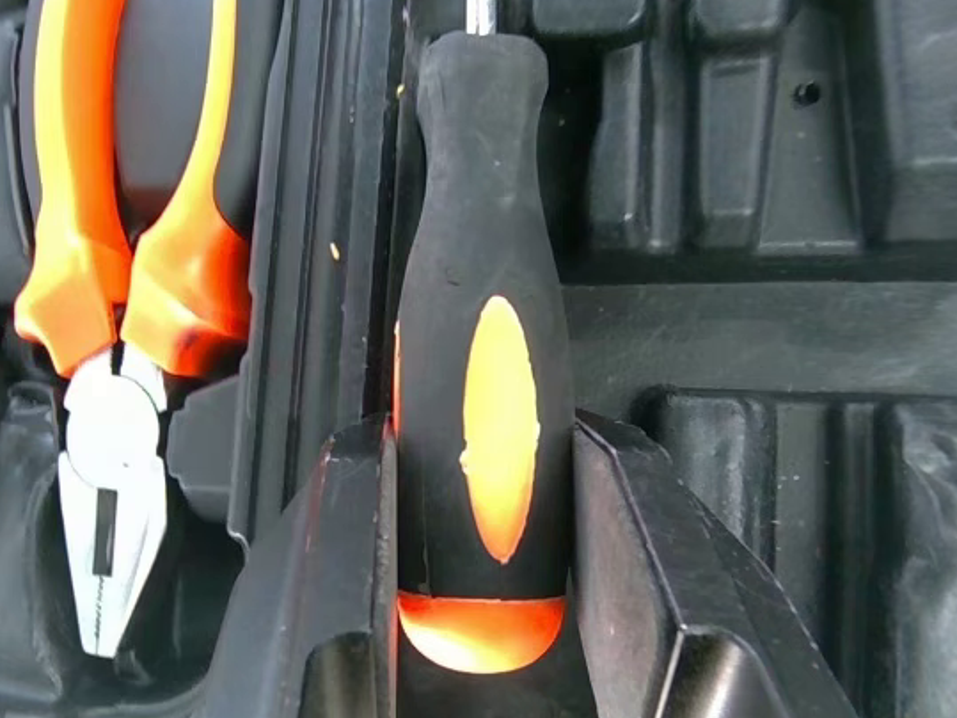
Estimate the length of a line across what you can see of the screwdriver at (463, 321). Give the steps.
True size ≈ 2.0 cm
Opposite edges: (398, 321), (563, 321)
Size in pixels = 563 - 398 = 165 px
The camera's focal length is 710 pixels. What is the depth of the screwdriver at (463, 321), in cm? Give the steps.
Distance from the camera = focal length × true size / size in pixels = 710 × 2.0 / 165 = 8.6 cm
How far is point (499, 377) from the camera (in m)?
0.08
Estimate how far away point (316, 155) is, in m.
0.11
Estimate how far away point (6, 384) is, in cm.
13.5
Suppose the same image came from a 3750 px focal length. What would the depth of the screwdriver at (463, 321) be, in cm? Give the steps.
Distance from the camera = focal length × true size / size in pixels = 3750 × 2.0 / 165 = 45.5 cm
